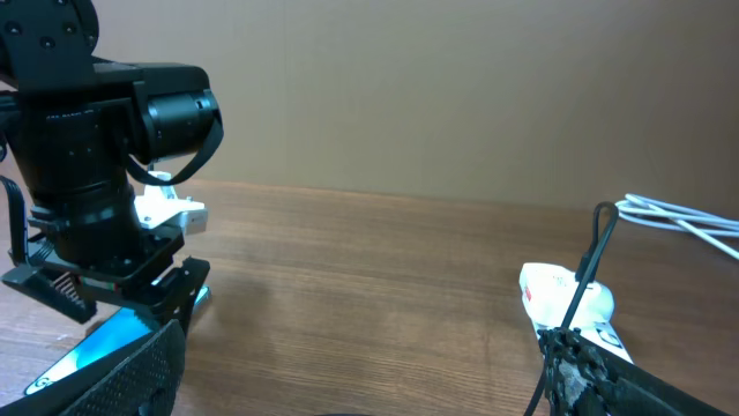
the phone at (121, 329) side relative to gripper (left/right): left
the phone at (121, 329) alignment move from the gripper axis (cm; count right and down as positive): -21.9, 16.6
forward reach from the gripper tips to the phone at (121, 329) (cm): 18.3
